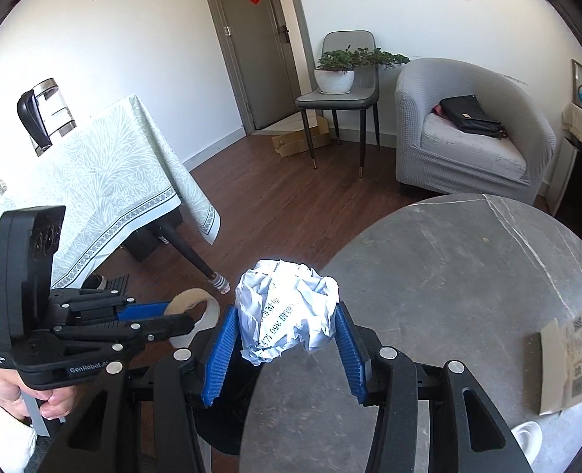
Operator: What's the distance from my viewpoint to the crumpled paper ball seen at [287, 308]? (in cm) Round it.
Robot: It's 10 cm away.
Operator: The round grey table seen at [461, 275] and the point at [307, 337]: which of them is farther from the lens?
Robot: The round grey table seen at [461, 275] is farther.
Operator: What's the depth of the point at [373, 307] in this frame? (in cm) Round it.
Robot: Maybe 17 cm.
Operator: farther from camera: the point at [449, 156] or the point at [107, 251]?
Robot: I think the point at [449, 156].
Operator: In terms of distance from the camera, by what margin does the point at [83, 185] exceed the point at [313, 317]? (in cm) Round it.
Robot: By about 23 cm.
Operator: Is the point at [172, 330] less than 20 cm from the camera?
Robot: yes
